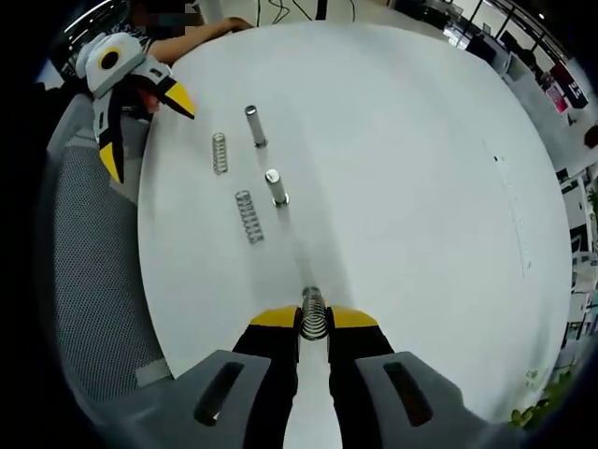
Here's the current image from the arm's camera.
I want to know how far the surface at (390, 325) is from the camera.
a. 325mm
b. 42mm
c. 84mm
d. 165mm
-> d
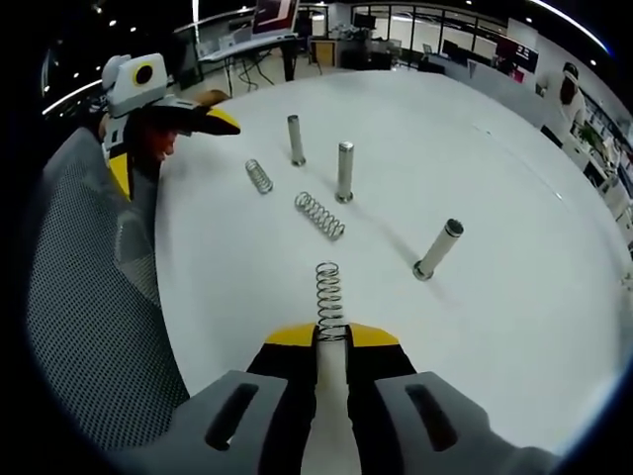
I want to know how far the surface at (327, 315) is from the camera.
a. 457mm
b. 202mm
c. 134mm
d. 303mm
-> c
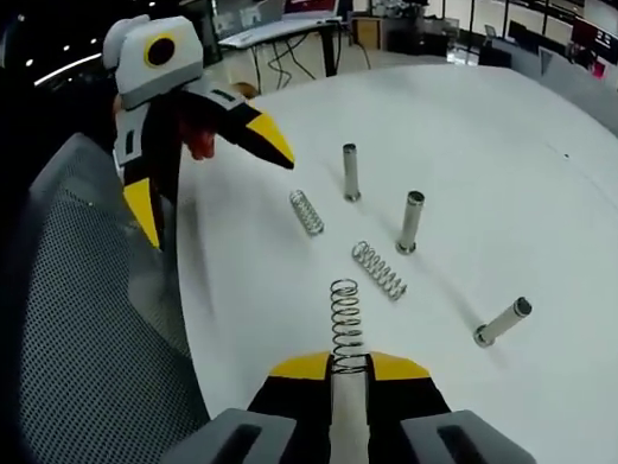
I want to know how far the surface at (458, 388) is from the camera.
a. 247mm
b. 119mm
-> b
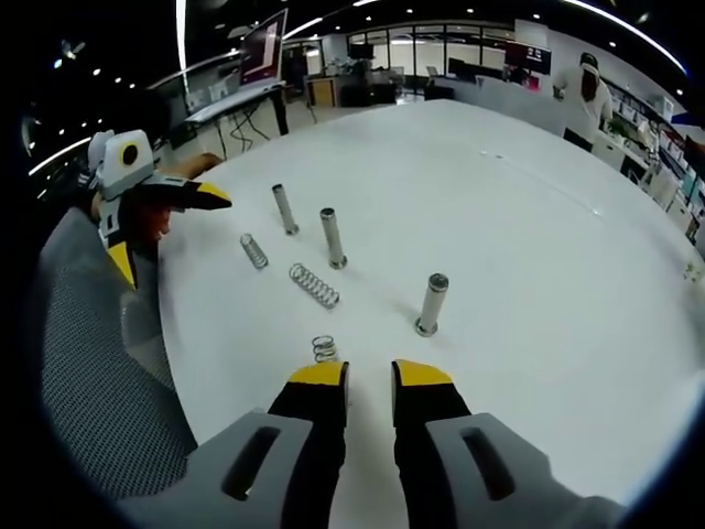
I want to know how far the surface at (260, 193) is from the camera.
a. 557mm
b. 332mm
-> b
